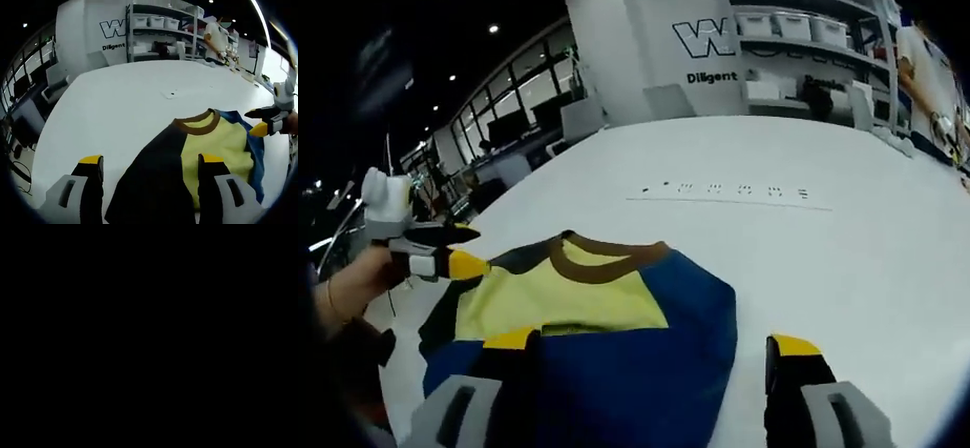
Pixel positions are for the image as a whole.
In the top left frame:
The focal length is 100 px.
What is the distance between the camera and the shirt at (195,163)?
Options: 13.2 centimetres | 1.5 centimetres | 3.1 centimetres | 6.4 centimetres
13.2 centimetres
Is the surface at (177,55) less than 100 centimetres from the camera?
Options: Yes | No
No
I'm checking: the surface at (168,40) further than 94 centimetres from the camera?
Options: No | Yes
Yes
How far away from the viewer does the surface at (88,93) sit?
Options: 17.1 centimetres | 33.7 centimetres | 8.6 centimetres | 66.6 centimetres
33.7 centimetres
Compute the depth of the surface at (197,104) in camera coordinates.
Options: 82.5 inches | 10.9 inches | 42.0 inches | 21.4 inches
10.9 inches
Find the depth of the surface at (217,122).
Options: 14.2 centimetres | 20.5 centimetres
20.5 centimetres
